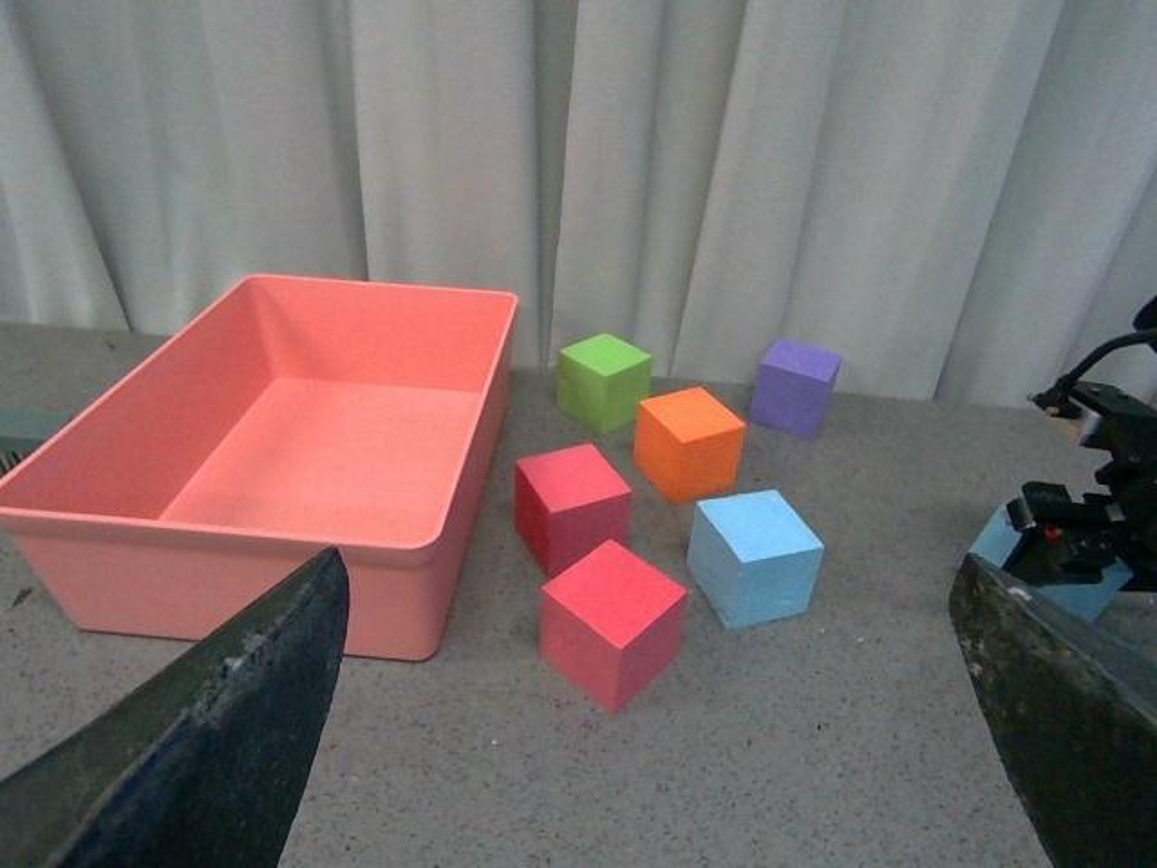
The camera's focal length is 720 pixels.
(1) If you slide a sheet of paper up over the printed photo from its bottom edge, which of the blue block at (752, 556) or the purple cube at (798, 371) gets hidden first?
Solution: The blue block
(2) If a point cloud filter discards everything beyond a cutoff distance, which of the blue block at (752, 556) or the purple cube at (798, 371) could survive while the other is cut?
Solution: The blue block
